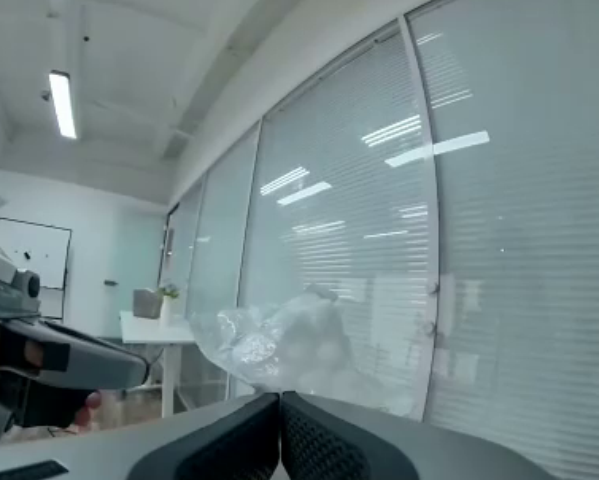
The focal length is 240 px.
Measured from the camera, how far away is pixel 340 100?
3.538ft

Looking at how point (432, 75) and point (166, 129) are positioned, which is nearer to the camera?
point (432, 75)

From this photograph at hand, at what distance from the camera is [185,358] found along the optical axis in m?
1.94

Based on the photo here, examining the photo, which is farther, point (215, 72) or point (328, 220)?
point (215, 72)

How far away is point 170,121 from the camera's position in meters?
3.12

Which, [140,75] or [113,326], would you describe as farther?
[113,326]

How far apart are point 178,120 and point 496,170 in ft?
12.31

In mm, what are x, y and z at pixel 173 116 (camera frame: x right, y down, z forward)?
(-1747, -1789, 3042)

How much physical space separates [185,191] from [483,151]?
325.4cm

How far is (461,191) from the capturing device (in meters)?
0.59

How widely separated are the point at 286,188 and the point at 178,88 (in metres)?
2.56

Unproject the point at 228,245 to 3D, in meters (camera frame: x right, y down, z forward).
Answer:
(-0.505, 0.034, 1.655)

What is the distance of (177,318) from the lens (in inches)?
79.90

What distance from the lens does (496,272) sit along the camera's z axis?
1.578 ft

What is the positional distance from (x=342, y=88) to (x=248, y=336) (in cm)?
127.6

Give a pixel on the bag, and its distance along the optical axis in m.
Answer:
[272,332], 0.121 m

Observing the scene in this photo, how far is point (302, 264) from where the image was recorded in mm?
1010

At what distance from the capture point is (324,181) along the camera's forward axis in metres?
1.03
